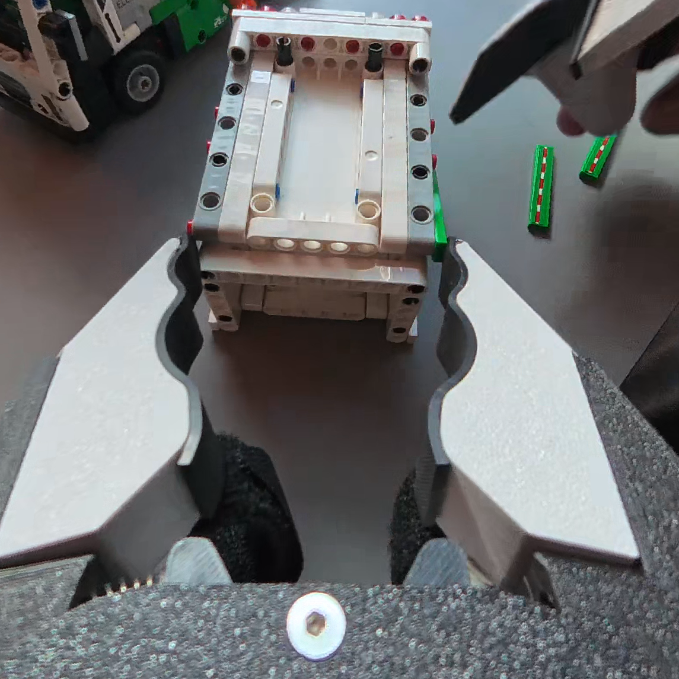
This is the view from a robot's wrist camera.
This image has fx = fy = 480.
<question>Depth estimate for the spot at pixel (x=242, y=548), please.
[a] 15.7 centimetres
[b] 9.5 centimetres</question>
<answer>a</answer>
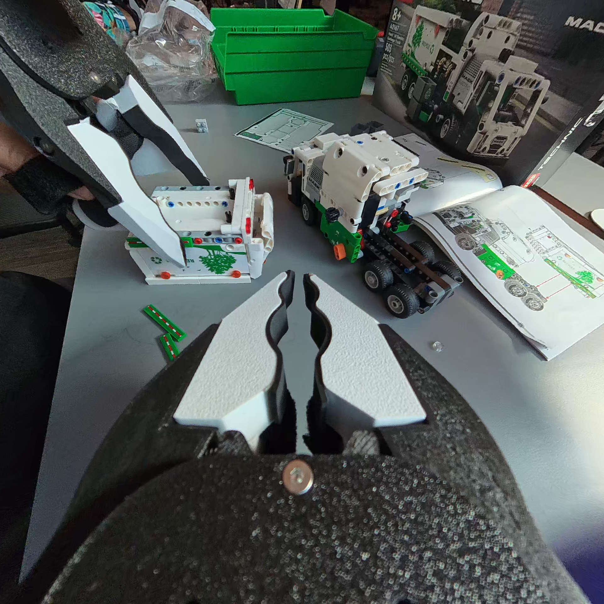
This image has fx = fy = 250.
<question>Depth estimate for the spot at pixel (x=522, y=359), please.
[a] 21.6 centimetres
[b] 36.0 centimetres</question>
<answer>a</answer>
